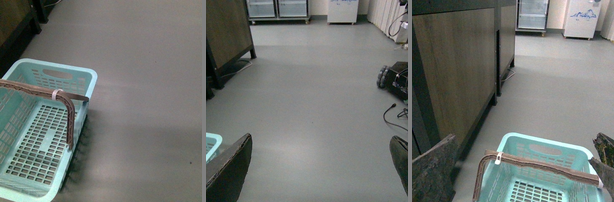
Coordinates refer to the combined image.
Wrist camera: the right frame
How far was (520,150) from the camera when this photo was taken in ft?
1.925

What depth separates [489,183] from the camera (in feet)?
1.357

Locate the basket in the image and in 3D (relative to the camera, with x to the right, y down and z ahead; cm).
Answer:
(542, 145), at (9.6, 14.8, 55.5)

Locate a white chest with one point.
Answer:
[580, 19]

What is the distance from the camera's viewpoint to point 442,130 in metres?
0.435

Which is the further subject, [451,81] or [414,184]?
[451,81]

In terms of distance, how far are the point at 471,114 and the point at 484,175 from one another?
30.9cm

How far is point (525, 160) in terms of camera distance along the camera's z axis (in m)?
0.338

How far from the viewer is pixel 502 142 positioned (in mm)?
522

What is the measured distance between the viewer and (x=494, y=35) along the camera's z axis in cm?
90.1

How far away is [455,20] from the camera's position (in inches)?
17.74

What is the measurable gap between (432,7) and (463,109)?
31.5 cm

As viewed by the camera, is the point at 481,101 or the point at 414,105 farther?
the point at 481,101

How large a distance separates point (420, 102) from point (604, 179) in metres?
0.346

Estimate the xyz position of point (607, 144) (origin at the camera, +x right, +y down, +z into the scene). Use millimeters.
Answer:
(50, 24, 90)

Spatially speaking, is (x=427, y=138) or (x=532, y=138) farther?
(x=532, y=138)

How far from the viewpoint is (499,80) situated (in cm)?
111.1

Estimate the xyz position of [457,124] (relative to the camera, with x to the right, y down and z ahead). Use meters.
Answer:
(-0.177, 0.073, 0.527)

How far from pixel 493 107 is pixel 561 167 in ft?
2.568
